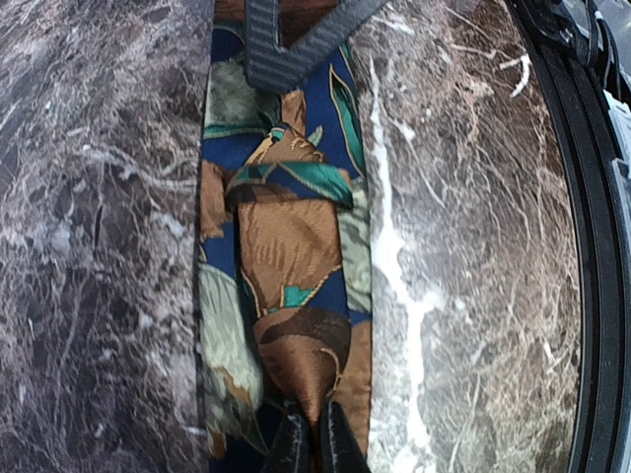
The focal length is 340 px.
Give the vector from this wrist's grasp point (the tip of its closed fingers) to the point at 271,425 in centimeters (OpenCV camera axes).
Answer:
(-1.4, 0.9, 0.9)

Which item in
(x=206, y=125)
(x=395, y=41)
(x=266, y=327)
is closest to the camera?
(x=266, y=327)

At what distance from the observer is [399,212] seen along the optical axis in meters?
0.13

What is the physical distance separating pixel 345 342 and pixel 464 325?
0.194 feet

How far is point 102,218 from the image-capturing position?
0.392ft

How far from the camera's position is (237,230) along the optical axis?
0.11m

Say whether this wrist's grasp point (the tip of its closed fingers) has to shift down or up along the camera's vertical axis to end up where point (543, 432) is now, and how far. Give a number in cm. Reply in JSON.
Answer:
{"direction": "down", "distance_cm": 3.7}

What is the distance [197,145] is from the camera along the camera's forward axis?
0.13 metres

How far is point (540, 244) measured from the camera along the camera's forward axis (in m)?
0.14

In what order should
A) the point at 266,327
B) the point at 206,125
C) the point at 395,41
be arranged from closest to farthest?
the point at 266,327
the point at 206,125
the point at 395,41

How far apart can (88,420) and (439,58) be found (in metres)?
0.24

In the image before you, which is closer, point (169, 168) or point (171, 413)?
point (171, 413)

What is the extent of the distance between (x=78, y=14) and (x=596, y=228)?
34.3cm

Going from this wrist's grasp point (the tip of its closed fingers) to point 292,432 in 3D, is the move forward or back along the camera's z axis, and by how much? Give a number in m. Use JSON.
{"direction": "back", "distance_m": 0.019}

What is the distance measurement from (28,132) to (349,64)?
16.4 centimetres

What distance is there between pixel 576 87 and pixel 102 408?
33.5 cm

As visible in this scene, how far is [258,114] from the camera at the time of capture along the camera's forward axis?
0.13 m

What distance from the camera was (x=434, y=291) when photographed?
12.6 centimetres

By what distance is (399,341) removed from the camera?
11.9cm

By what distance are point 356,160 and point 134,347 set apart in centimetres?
10.9

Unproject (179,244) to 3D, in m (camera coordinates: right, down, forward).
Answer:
(-0.047, 0.003, 0.120)

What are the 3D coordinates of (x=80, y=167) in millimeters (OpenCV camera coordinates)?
(-100, -31, 124)

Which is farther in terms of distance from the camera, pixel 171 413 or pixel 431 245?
pixel 431 245

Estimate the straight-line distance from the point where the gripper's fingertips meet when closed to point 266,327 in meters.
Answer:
0.03

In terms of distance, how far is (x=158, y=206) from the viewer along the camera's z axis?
0.12 metres

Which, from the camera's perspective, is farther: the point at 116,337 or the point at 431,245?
the point at 431,245

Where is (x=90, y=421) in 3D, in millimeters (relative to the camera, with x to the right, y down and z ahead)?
(-83, 70, 98)
